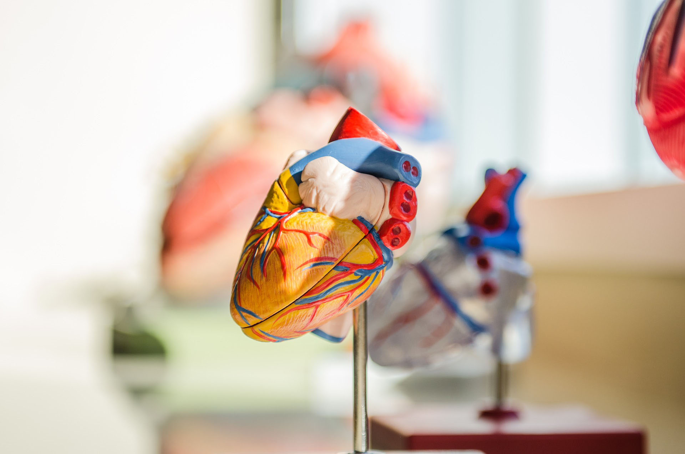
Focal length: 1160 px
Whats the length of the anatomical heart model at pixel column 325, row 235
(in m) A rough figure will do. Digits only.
0.12

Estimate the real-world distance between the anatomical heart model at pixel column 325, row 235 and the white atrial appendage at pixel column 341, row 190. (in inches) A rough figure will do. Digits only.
1

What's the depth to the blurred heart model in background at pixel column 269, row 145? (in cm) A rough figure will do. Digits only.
112

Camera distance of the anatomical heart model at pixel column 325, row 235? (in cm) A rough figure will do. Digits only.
57

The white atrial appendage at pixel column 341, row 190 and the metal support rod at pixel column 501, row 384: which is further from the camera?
metal support rod

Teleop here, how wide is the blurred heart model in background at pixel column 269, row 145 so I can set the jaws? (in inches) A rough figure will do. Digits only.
8

